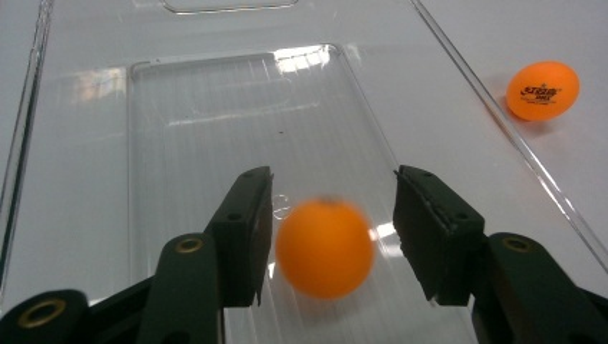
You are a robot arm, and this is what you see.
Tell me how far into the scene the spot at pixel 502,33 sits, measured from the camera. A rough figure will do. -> Roughly 28 cm.
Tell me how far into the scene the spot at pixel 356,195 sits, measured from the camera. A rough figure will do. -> Roughly 18 cm.
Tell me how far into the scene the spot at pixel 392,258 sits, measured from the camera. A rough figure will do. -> Roughly 17 cm.
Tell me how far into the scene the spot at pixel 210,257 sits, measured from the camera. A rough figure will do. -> Roughly 7 cm.
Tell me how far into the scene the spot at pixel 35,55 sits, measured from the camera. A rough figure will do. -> Roughly 21 cm.
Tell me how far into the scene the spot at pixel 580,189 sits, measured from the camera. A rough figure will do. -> Roughly 20 cm.
